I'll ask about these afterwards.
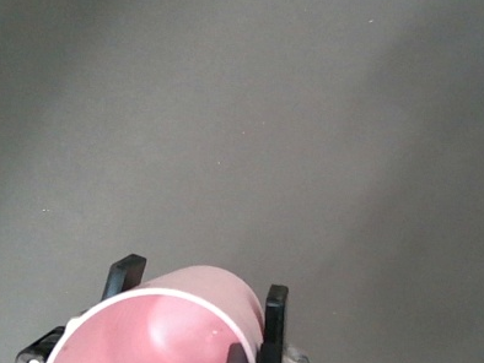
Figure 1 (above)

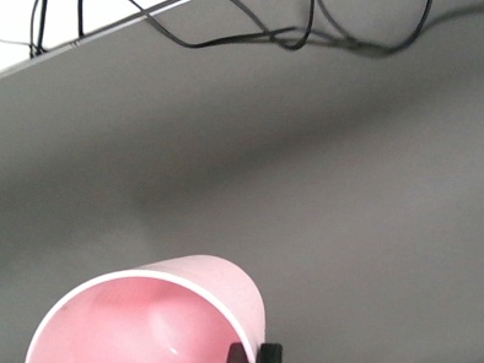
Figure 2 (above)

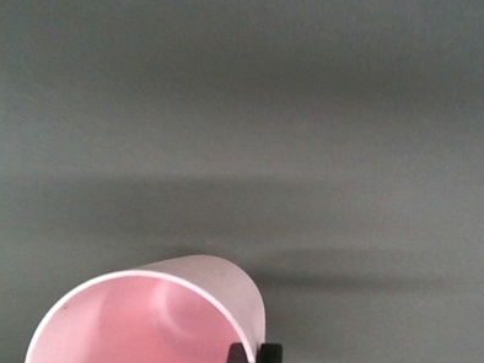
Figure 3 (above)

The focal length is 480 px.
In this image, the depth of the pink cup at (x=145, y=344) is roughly 0.215 meters.
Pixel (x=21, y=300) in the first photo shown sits 0.591 meters from the camera.
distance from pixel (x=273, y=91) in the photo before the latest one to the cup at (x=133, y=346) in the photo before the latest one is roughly 0.359 meters
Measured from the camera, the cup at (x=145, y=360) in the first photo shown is 0.209 meters away.
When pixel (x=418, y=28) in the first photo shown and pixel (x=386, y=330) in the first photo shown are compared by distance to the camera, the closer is pixel (x=418, y=28) in the first photo shown.
